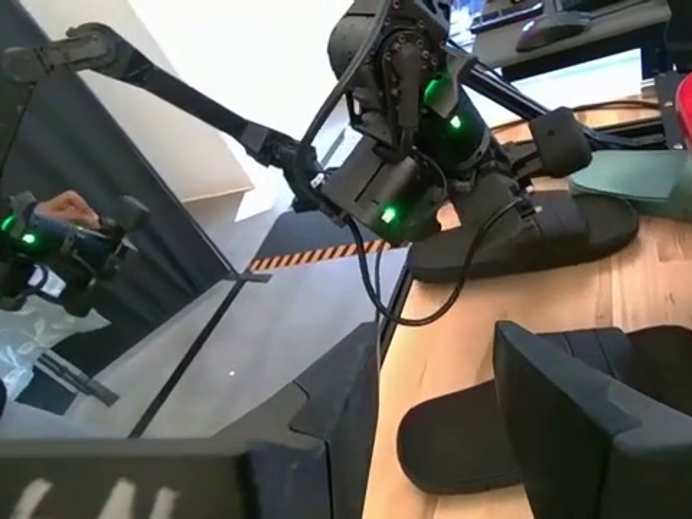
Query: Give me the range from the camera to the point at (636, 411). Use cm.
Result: 6.1 centimetres or so.
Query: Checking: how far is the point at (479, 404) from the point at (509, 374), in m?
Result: About 0.324 metres, straight-line.
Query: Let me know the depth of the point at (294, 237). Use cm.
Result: The depth is 273.6 centimetres.
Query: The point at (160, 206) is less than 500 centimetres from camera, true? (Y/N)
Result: Y.
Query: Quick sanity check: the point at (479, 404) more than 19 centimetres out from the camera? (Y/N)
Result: Y.
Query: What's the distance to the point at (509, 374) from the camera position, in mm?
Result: Depth: 90 millimetres.
